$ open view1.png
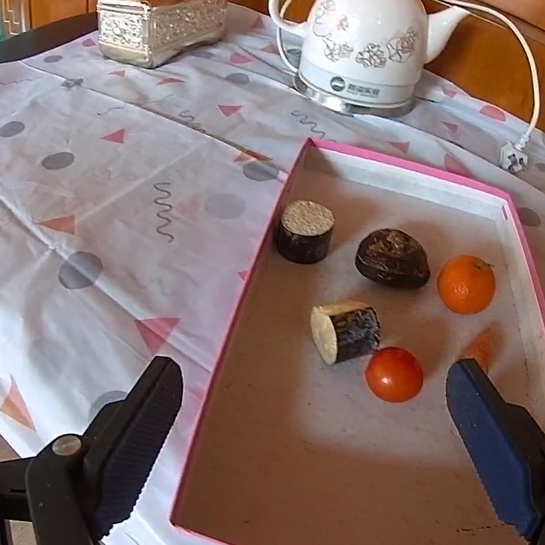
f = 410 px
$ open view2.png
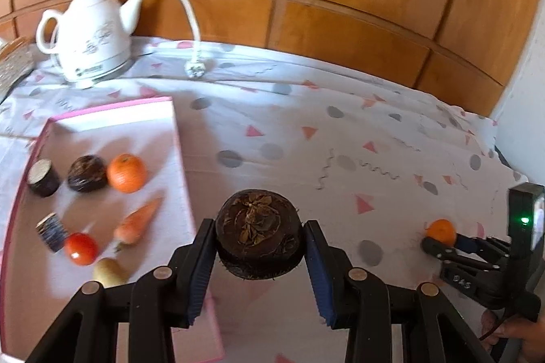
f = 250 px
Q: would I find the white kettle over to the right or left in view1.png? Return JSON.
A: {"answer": "right"}
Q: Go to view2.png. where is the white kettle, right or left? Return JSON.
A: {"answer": "left"}
